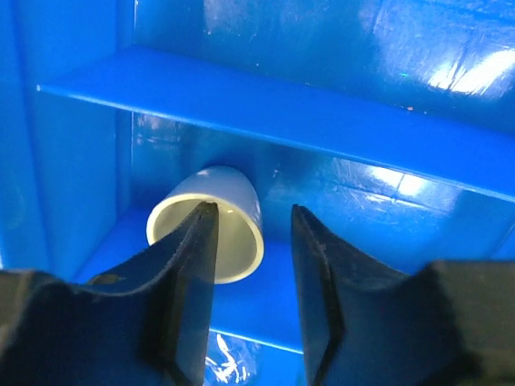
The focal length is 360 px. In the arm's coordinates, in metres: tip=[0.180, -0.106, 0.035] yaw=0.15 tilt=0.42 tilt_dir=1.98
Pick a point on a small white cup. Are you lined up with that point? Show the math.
Small white cup: at (221, 185)
Where the gripper would land: (253, 213)
Error right in the image: about -0.012 m
Error up in the image: about 0.016 m
Image right, in the arm's axes = (cos(yaw), sin(yaw)) = (cos(0.15), sin(0.15)) = (0.989, 0.149)
Image up, in the arm's axes = (-sin(yaw), cos(yaw)) = (-0.149, 0.989)
Move = error right * image right + error up * image up = -0.012 * (0.989, 0.149) + 0.016 * (-0.149, 0.989) = (-0.014, 0.014) m
Target = tip + move = (0.180, -0.106) + (-0.014, 0.014) = (0.166, -0.092) m
Length of the move = sqrt((-0.014)^2 + 0.014^2) = 0.01980 m
Lined up (within 0.02 m)? 0.01980 < 0.02, so yes
